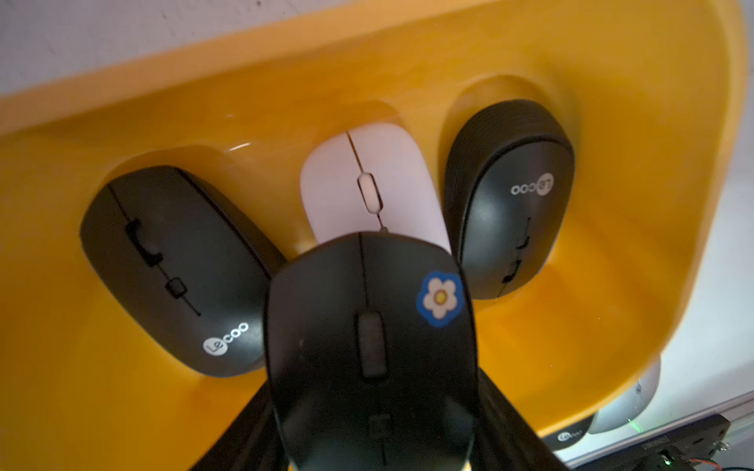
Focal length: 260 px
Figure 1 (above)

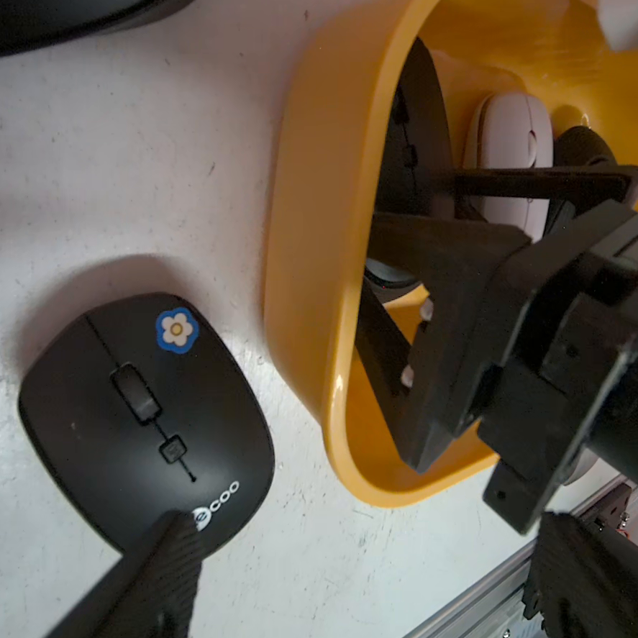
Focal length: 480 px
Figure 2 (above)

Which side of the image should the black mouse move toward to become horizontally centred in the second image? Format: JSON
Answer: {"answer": "right"}
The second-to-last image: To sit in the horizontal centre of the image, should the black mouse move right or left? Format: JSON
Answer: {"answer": "left"}
